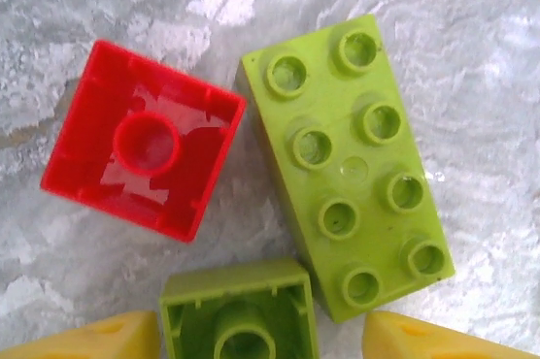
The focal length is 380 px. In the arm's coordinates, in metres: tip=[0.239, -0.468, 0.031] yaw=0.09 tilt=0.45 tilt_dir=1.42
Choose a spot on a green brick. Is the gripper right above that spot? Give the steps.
Green brick: pixel (320, 88)
Where the gripper would land: (260, 332)
Gap right in the picture ≈ 0.012 m
Gap up in the picture ≈ 0.056 m
Picture right, in the arm's axes = (cos(yaw), sin(yaw)) = (cos(0.09), sin(0.09)) = (0.996, 0.090)
Picture up, in the arm's axes = (-sin(yaw), cos(yaw)) = (-0.090, 0.996)
Move = gap right × picture right + gap up × picture up = 0.012 × (0.996, 0.090) + 0.056 × (-0.090, 0.996) = (0.007, 0.057) m
Goal = tip + move = (0.239, -0.468) + (0.007, 0.057) = (0.246, -0.411) m
Length of the move = √(0.007² + 0.057²) = 0.057 m
Lined up (within 0.02 m)? 0.057 ≥ 0.02, so no
